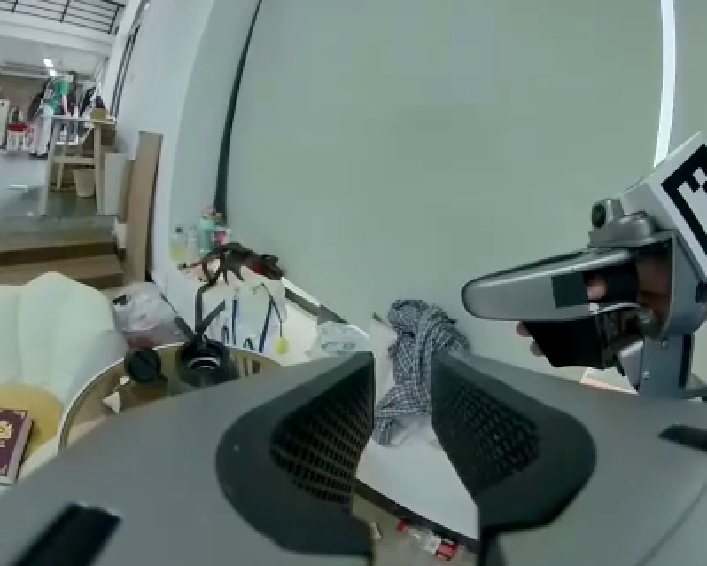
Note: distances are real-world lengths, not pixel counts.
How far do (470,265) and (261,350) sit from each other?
72.2 centimetres

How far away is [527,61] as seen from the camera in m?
0.414

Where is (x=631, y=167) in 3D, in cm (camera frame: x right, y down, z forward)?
(60.5, -22.0, 35.9)

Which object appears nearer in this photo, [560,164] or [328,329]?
[560,164]

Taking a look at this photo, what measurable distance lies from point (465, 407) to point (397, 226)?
0.703 meters

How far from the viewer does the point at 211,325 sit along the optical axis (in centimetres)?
107.2

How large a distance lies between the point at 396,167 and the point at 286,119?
573 mm

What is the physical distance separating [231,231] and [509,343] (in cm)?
124.7

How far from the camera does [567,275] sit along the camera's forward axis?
12.8 cm

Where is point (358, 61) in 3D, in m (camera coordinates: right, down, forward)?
(-0.008, -0.718, 0.692)

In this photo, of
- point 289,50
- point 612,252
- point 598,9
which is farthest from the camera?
point 289,50

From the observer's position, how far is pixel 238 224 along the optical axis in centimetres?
132.5

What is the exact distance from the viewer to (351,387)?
0.104 metres

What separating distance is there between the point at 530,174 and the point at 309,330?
918 millimetres

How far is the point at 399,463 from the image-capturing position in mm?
683

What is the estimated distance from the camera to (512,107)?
475 millimetres

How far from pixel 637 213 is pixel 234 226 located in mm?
1498

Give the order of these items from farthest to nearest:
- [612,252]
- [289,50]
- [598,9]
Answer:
1. [289,50]
2. [598,9]
3. [612,252]

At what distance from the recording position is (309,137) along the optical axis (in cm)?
89.7

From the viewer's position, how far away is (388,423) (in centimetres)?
64.0

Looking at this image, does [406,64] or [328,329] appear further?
[328,329]

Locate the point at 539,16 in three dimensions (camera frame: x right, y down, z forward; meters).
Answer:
(0.446, -0.641, 0.350)

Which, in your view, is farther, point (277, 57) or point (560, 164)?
point (277, 57)
